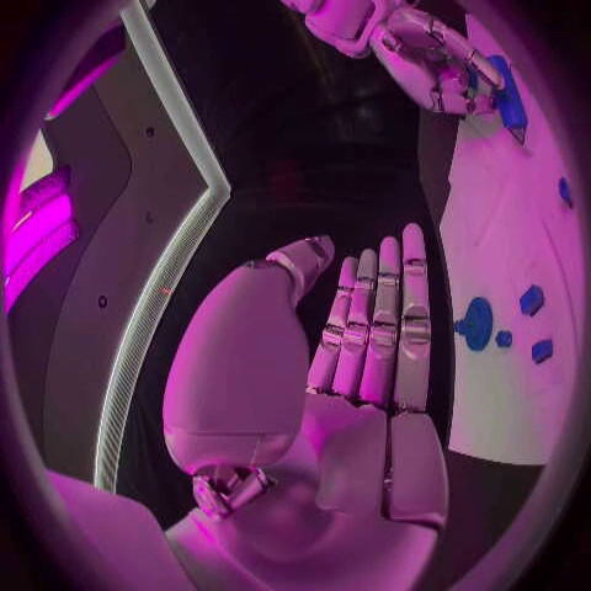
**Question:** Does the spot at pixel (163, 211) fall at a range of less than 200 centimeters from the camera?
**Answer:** yes

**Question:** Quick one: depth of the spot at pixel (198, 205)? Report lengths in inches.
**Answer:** It's about 49.6 inches away.

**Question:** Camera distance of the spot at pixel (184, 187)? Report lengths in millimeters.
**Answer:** It's roughly 1124 millimeters from the lens.

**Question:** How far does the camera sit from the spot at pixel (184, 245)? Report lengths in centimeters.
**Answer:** Roughly 120.8 centimeters.

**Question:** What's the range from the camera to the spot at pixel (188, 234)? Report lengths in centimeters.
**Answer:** Approximately 122.8 centimeters.

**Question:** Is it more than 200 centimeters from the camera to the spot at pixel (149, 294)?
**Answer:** no

